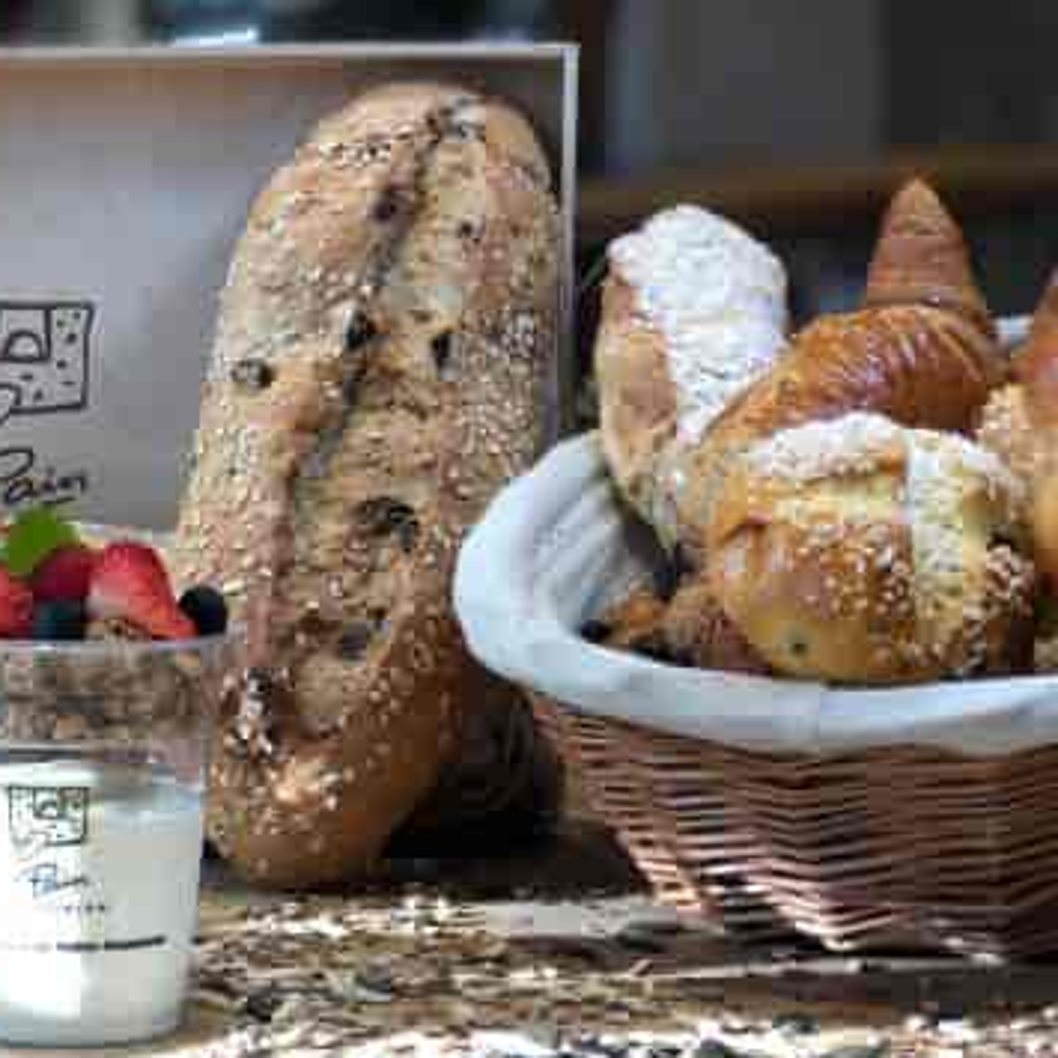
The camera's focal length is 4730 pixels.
Give the true size of the bread crust near [365, 460] along its longest axis.
31 centimeters
Does the bread crust near [365, 460] measure wider than 8 centimeters across? Reply YES or NO.
YES
Range to the croissant near [868, 356]?
162 centimeters
